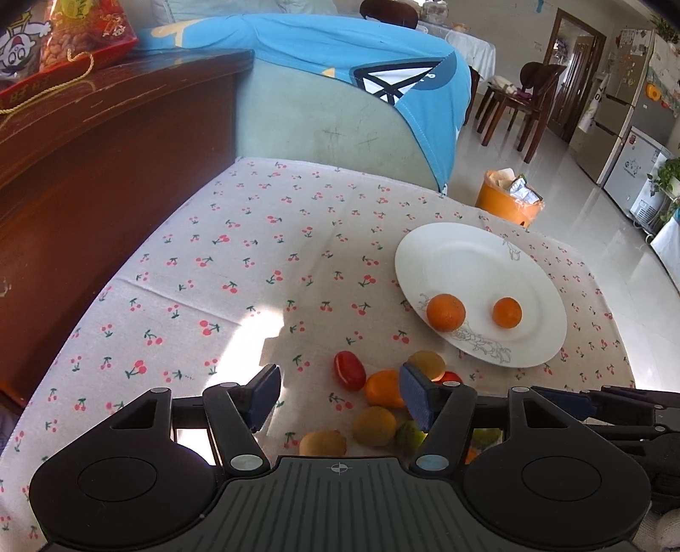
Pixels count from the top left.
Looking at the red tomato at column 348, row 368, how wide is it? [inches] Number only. 0.8
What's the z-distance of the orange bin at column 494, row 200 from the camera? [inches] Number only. 30.4
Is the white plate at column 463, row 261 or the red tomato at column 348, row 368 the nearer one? red tomato
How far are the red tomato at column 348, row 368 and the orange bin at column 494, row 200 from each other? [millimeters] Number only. 758
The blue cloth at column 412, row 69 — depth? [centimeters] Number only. 31.8
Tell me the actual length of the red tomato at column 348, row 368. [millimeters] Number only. 30
